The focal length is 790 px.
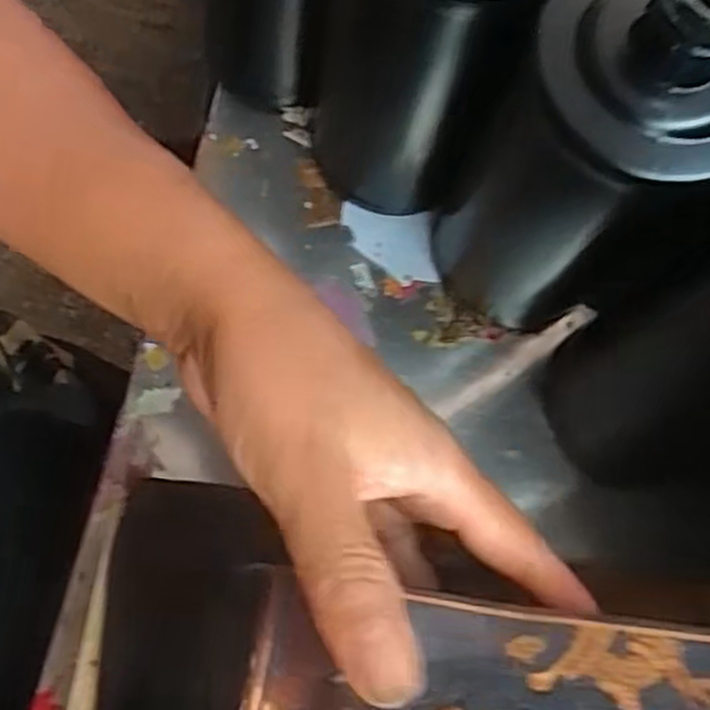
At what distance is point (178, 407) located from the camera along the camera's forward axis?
1.147 ft

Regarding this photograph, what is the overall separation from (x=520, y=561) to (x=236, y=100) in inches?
10.73

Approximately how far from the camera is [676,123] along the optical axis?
0.225 m

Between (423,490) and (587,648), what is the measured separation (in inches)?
2.20

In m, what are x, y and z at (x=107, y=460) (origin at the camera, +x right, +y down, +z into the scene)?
(-0.104, 0.042, 0.336)

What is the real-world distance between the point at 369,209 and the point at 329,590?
23.3cm

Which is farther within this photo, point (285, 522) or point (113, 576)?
point (113, 576)

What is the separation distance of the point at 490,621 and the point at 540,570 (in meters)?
0.033

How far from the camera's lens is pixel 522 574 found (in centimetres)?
24.1

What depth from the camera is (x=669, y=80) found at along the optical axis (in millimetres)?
220

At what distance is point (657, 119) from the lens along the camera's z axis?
0.741ft

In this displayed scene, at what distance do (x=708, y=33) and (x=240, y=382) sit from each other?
155 mm

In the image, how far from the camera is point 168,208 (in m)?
0.244

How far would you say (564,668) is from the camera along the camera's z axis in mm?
206

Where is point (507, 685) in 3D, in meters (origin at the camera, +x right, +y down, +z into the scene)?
(0.037, 0.078, 0.205)

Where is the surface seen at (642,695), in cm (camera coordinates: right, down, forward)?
(6.7, 7.8, 19.9)

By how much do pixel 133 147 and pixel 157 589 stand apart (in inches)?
5.93

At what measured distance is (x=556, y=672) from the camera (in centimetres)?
20.6

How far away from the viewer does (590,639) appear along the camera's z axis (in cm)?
20.9
